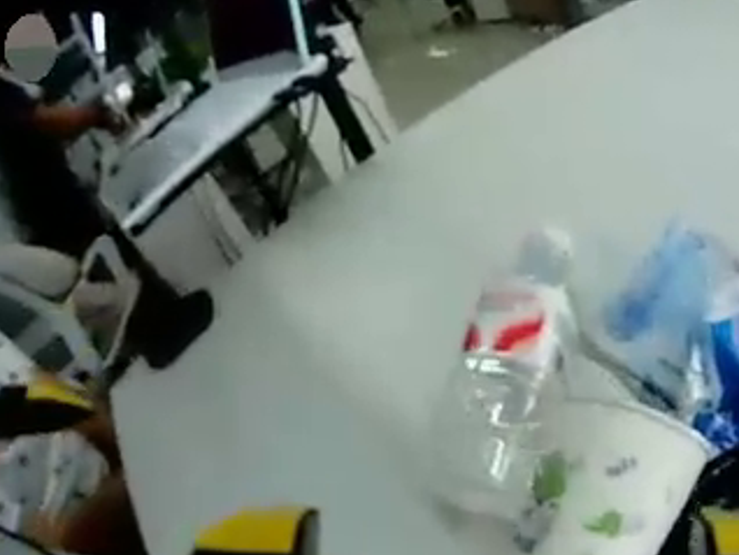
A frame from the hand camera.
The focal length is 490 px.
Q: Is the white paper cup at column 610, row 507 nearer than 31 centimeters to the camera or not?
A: Yes
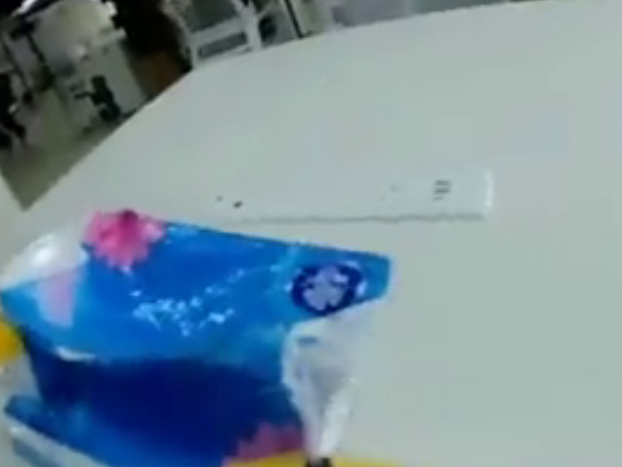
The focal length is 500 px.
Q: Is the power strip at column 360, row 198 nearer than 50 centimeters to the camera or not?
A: Yes
